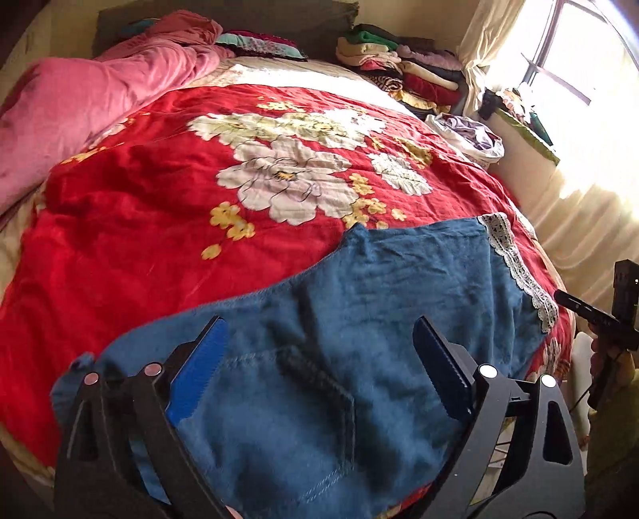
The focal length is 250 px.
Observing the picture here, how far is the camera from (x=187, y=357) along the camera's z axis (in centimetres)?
7.4

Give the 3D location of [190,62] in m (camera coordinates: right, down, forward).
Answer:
(-0.428, -0.643, 0.548)

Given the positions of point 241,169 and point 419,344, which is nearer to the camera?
point 419,344

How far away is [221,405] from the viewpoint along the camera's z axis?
0.111 metres

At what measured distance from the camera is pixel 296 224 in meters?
0.233

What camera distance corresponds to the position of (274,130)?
1.119 feet

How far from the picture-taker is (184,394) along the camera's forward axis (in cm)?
6.5

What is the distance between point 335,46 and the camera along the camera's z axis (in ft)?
4.680

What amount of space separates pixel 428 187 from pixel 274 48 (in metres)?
1.487

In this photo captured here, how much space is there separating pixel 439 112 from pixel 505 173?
659 mm

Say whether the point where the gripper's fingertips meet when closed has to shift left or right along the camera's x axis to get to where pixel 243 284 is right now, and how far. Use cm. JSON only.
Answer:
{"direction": "left", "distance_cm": 5.7}

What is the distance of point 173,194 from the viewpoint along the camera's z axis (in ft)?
0.704

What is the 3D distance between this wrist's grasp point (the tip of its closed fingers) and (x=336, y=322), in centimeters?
3.5

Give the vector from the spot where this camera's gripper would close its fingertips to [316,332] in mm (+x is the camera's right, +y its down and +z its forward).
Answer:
(-1, 14, 20)

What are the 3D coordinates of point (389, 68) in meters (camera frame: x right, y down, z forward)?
(0.467, -1.245, 1.250)

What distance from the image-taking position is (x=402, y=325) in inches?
7.17

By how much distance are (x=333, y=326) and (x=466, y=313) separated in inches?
5.55

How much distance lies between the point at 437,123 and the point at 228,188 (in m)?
1.618

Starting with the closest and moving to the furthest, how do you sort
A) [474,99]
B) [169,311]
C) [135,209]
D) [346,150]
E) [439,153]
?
[169,311]
[135,209]
[346,150]
[439,153]
[474,99]

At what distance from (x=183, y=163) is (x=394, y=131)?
44.8 cm

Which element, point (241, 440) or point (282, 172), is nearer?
point (241, 440)

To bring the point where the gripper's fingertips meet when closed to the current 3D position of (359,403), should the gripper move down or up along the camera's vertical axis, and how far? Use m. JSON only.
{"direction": "down", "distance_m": 0.063}

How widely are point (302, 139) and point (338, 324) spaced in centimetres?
27.6

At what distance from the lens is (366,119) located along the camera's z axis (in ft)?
1.662

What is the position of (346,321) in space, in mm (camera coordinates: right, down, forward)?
(19, 46, 167)

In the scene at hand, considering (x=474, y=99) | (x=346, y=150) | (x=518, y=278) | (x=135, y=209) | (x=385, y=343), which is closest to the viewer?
(x=385, y=343)

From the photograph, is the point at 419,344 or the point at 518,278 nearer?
the point at 419,344
